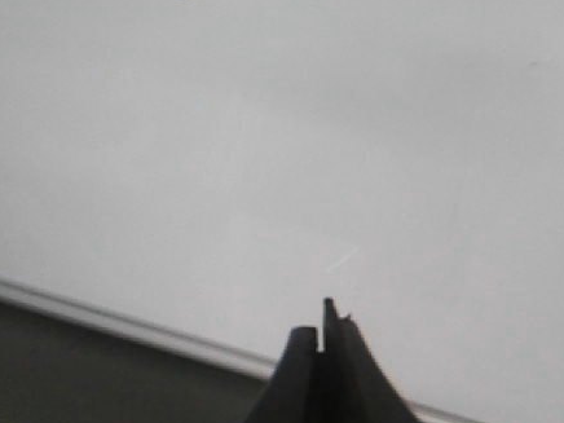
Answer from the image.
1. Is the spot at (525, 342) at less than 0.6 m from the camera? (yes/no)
Yes
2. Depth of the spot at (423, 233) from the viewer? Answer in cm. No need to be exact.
Around 40 cm
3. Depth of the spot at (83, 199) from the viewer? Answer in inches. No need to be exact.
Around 18 in
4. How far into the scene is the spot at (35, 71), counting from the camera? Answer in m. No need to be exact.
Around 0.43 m
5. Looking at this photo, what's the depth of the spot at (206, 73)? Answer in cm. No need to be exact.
Around 40 cm
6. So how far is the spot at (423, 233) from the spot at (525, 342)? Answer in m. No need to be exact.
Around 0.10 m
